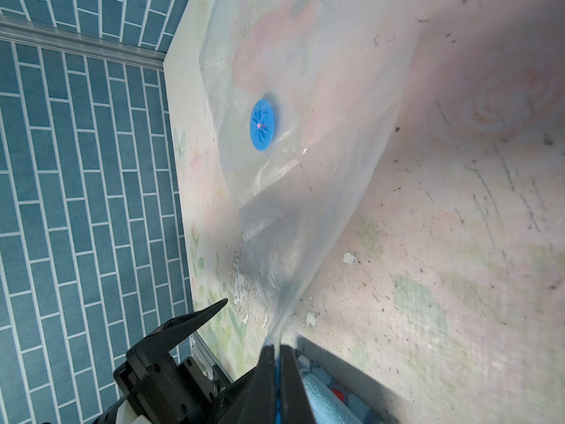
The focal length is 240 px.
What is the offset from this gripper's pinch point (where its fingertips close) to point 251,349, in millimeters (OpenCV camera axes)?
(-48, 163, 300)

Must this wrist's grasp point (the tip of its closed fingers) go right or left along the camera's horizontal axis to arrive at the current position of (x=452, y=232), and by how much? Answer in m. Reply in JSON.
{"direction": "right", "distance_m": 0.110}

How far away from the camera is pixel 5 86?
482 millimetres

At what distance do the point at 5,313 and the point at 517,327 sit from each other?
2.674 feet

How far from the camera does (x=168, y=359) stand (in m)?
0.194

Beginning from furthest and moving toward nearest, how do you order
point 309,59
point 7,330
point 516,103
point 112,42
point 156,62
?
point 156,62
point 112,42
point 7,330
point 309,59
point 516,103

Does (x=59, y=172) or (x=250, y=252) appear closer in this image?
(x=250, y=252)

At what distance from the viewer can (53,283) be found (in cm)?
52.7

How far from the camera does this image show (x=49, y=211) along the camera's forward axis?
20.63 inches

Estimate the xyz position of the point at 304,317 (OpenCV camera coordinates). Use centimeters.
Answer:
(2.5, 11.4, 27.4)

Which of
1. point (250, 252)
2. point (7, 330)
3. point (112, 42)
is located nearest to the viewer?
point (250, 252)

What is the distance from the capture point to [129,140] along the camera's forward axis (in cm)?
62.4

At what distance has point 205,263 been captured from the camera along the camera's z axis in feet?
1.749

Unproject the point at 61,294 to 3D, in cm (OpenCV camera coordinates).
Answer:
(-52.8, 18.2, 53.5)

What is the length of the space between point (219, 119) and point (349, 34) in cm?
25.7

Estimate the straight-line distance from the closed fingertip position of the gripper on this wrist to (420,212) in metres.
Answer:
0.133

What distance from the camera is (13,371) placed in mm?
484

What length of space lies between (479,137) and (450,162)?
0.017 meters

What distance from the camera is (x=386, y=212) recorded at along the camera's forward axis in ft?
0.610

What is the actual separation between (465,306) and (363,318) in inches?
3.18

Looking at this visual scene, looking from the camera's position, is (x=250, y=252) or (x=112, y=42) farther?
(x=112, y=42)

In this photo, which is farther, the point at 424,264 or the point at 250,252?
the point at 250,252

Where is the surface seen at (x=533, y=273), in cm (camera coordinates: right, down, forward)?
(12.9, 3.0, 12.8)

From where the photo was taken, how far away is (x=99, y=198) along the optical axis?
58.3cm

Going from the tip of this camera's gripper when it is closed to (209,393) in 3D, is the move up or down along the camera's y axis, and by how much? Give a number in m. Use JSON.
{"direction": "down", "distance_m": 0.102}

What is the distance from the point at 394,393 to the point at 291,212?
0.178m
